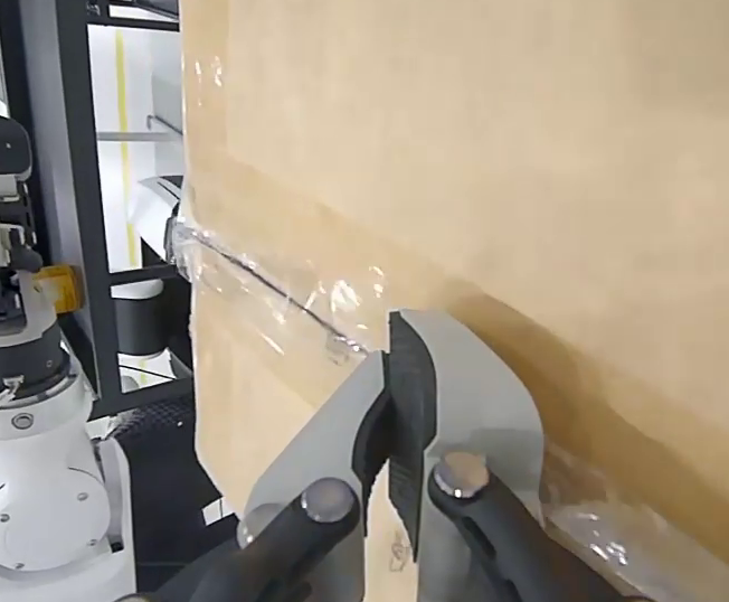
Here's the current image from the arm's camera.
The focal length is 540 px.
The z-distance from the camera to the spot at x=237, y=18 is 6.2 in.
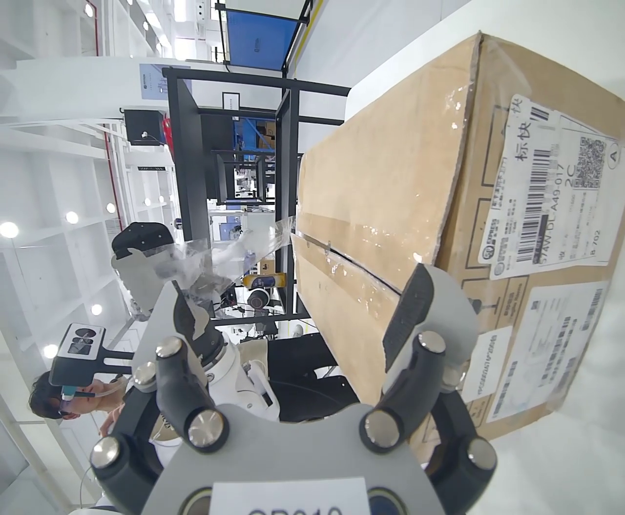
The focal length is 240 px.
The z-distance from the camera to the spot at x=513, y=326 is 5.3 in.
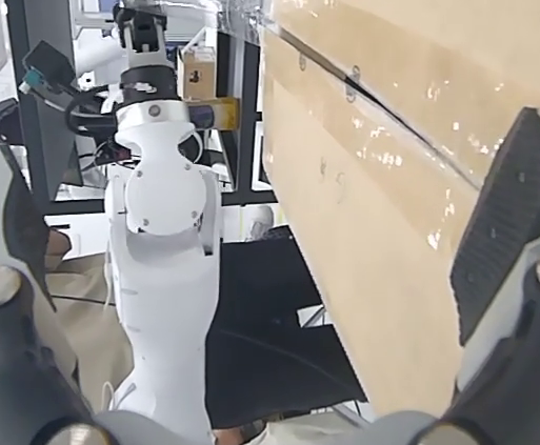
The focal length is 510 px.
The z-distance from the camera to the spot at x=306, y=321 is 40.4 in.
